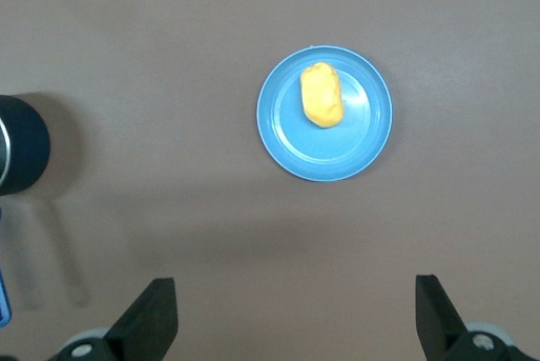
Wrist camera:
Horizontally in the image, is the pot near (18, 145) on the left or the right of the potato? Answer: left
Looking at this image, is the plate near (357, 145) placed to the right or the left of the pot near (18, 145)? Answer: right
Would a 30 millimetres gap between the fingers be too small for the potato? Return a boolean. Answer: true
